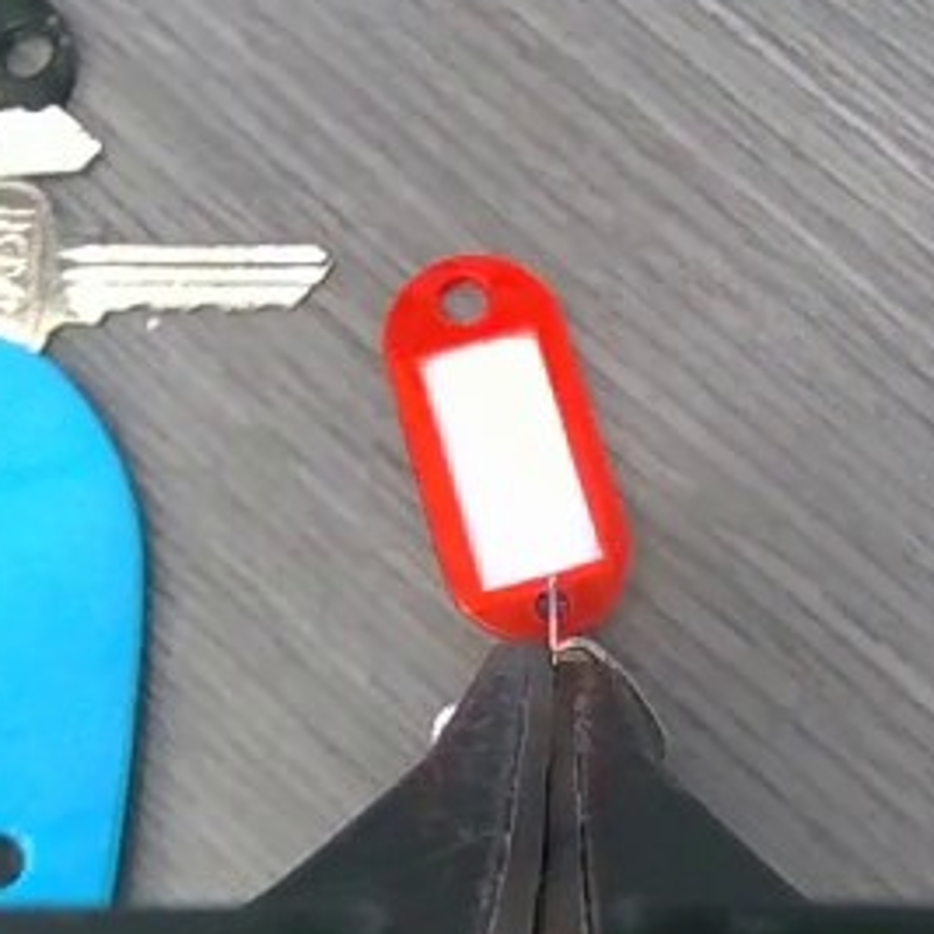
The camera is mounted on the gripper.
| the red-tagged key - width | 2.1 centimetres. |
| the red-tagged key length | 4.7 centimetres. |
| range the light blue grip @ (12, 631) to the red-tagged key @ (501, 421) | 5.9 centimetres. |
